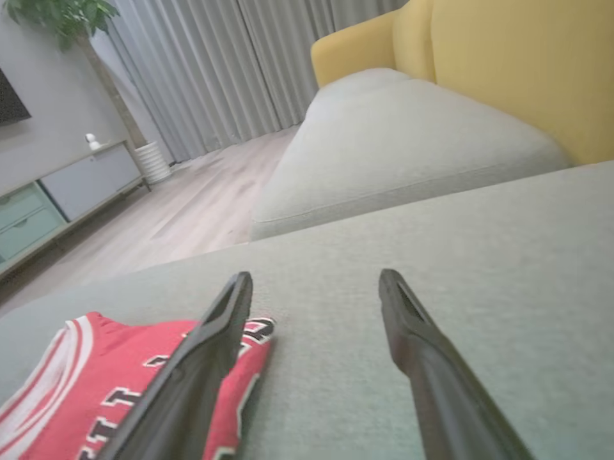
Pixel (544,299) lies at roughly 0.19 m from the camera.
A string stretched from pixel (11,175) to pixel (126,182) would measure 0.75 m.
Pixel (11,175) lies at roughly 2.10 m from the camera.
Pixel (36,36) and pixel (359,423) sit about 3.59 m from each other.
